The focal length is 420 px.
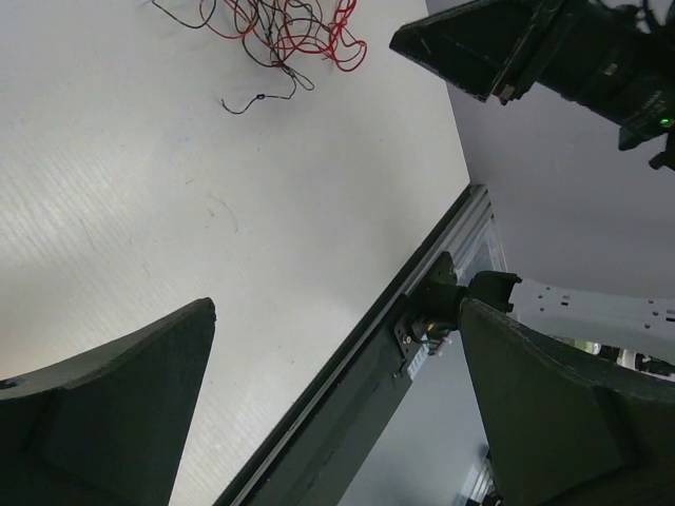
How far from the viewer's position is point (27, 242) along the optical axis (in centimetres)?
27.8

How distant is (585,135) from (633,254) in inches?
9.66

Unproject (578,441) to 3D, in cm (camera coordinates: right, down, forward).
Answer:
(4.4, 3.3, 7.5)

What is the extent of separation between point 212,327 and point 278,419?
0.34m

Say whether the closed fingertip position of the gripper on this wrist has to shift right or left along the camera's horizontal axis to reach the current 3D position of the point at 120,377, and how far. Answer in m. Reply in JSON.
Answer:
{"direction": "left", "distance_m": 0.045}

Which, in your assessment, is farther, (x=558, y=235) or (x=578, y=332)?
(x=558, y=235)

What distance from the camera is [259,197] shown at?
1.383 feet

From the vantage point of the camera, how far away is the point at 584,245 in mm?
790

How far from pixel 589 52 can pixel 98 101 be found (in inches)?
13.55

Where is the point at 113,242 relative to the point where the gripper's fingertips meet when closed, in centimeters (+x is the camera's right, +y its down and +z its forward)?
(-17.5, -3.0, 16.9)

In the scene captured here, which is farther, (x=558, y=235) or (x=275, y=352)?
(x=558, y=235)

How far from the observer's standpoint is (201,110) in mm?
368

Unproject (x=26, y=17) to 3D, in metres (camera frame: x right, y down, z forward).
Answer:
(-0.207, -0.160, 0.272)

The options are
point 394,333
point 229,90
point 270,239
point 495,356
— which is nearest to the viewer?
point 495,356

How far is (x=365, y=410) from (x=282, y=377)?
0.17m

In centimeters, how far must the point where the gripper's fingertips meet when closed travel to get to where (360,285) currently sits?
40.1

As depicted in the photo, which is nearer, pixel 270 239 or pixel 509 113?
pixel 270 239

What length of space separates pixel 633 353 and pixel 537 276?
16.12 inches

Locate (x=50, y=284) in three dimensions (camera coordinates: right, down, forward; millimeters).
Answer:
(-205, 17, 289)

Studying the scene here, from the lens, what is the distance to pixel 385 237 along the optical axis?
587mm

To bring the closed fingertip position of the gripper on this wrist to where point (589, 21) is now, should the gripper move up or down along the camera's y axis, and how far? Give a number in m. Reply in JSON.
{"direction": "up", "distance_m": 0.167}

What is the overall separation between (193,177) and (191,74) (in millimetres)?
89

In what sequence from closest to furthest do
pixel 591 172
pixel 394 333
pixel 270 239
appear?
pixel 270 239, pixel 394 333, pixel 591 172

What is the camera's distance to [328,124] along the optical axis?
49.0 centimetres

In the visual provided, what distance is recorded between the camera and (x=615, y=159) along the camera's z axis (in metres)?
0.67

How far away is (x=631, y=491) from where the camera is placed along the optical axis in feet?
0.21

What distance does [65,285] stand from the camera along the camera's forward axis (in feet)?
0.97
